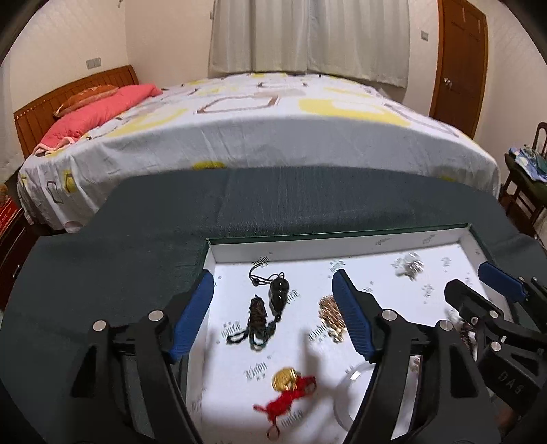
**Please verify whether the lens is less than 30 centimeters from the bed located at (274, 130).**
No

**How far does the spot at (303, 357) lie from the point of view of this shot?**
~13.9 centimeters

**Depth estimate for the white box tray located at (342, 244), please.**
~19.7 centimeters

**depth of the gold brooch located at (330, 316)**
~16.3 centimeters

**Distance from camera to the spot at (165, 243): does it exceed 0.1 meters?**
Yes

